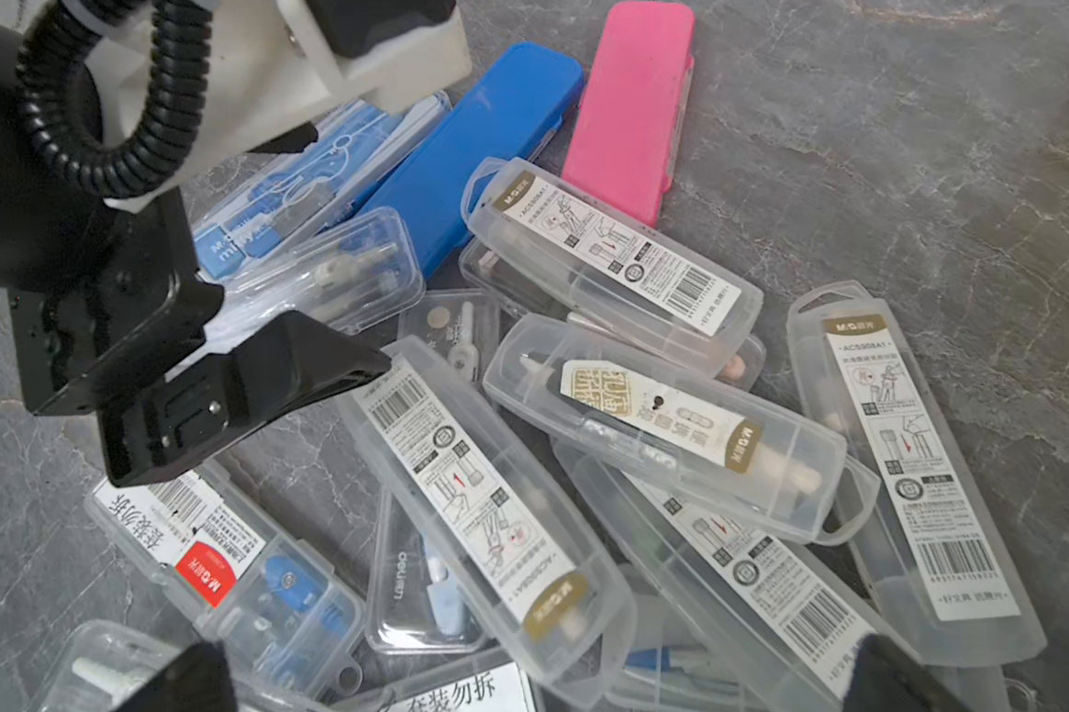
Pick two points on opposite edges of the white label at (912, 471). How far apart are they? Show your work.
Physical size ≈ 2.5 cm
Endpoints: (883, 485), (946, 455)
Size in pixels = √((946 − 883)² + (485 − 455)²) = 70 px
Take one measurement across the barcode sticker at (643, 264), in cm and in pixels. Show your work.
Physical size ≈ 10.9 cm
Endpoints: (510, 183), (726, 315)
Size in pixels = √((726 − 510)² + (315 − 183)²) = 253 px
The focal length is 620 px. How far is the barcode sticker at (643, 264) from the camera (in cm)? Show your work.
Distance = focal length × physical size ÷ size in pixels = 620 × 10.9 ÷ 253 = 26.7 cm
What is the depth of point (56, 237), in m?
0.14
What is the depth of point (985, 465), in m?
0.24
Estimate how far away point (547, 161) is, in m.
0.34
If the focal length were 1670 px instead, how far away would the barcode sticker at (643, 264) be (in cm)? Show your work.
Distance = focal length × physical size ÷ size in pixels = 1670 × 10.9 ÷ 253 = 71.9 cm
